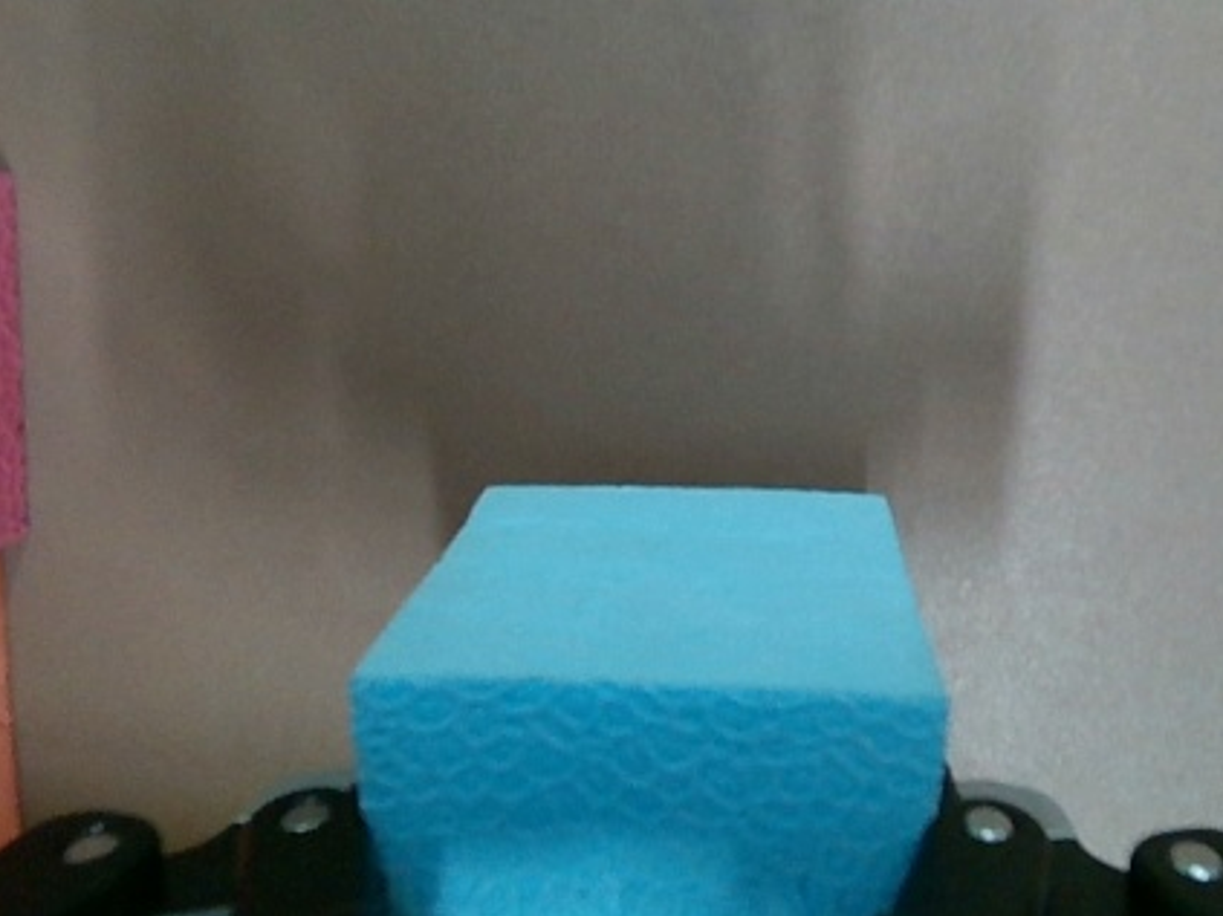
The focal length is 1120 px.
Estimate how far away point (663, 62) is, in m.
0.168
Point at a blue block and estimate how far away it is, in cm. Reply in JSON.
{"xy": [651, 723], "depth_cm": 10.9}
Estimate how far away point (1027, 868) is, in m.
0.107
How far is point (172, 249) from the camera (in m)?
0.176
